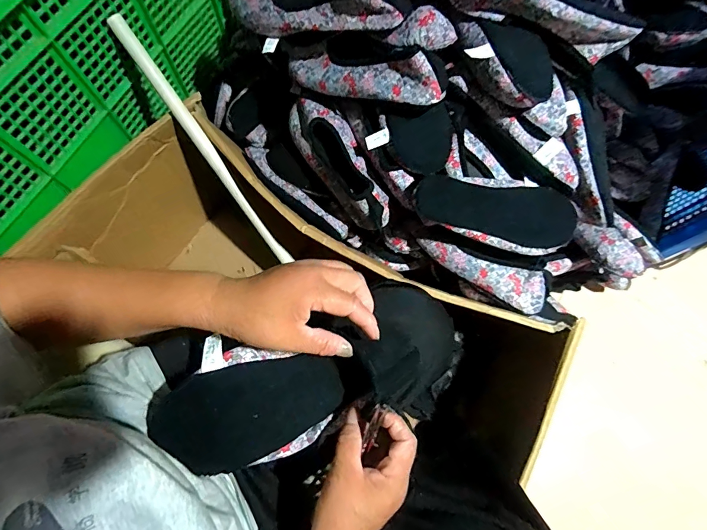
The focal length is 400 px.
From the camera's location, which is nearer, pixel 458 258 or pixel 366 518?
pixel 366 518

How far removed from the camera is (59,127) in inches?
23.06

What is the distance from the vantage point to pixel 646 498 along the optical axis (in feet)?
3.585

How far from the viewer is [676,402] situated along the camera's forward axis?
3.950 feet

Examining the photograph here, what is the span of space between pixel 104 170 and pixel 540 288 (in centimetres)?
70.0

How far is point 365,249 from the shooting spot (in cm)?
70.5

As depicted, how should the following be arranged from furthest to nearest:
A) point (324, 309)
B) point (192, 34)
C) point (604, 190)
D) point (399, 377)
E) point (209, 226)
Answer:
point (209, 226) > point (192, 34) > point (604, 190) > point (399, 377) > point (324, 309)

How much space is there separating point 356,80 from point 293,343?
396 millimetres

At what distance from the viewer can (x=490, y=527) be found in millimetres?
394

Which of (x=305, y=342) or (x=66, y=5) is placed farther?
(x=66, y=5)

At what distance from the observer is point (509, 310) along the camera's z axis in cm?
60.5

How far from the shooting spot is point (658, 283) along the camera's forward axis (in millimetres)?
1380

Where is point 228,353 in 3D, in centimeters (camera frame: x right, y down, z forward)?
(-12.0, 8.4, 37.7)

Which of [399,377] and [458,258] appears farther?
[458,258]

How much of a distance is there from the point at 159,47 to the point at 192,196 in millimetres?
273

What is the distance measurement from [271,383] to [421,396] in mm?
457

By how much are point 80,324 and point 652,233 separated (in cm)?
100.0

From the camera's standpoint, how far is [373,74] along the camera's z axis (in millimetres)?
538

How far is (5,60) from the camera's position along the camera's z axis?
18.97 inches

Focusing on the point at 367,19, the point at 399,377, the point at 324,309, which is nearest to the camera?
the point at 324,309

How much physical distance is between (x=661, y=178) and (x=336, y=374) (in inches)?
30.82

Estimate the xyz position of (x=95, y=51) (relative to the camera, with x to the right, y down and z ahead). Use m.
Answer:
(-0.391, -0.322, 0.586)

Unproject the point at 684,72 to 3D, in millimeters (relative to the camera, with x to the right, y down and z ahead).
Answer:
(608, -355, 737)
